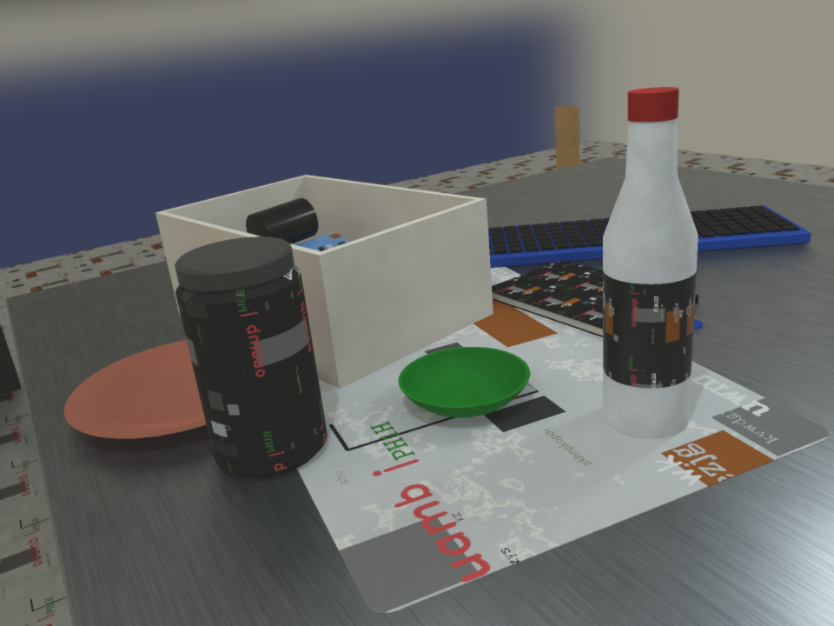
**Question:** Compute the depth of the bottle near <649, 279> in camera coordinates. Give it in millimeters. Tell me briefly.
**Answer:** The camera is 462 mm from the bottle near <649, 279>.

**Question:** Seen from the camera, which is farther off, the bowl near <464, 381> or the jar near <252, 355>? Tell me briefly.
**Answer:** The bowl, it's more distant.

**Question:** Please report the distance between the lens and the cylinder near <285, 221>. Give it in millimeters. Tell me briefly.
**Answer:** It's about 775 mm away.

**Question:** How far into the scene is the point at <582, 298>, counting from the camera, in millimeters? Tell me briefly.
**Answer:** Close to 733 mm.

